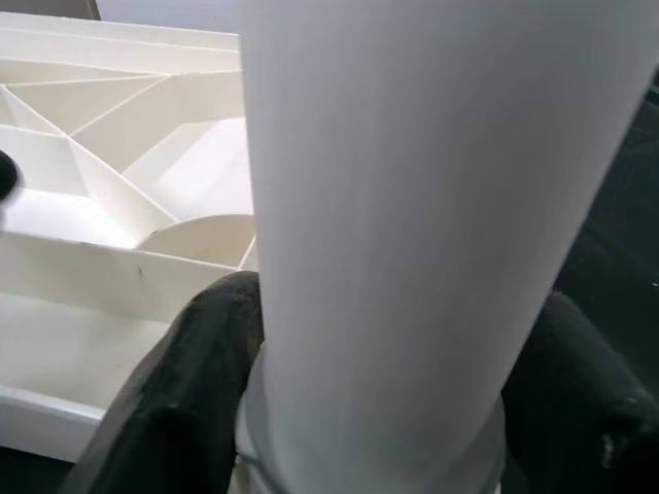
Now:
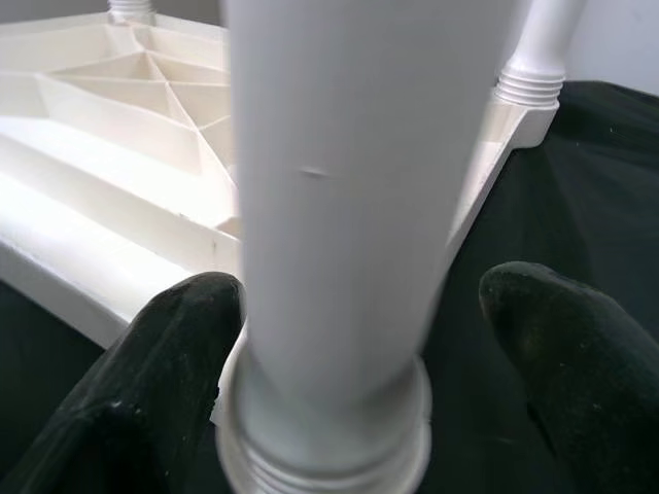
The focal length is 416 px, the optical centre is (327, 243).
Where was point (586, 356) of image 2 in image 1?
on the gripper
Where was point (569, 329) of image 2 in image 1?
on the gripper
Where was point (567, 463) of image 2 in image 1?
on the gripper
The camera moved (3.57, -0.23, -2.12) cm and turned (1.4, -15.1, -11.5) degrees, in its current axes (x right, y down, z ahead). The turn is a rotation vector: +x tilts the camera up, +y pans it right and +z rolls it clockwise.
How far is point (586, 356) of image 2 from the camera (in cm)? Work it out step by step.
Match in image 1: it moves with the camera, so can't triangulate
Depth ≈ 6.5 cm
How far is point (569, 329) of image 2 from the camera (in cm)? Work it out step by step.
Match in image 1: it moves with the camera, so can't triangulate
Depth ≈ 7.0 cm
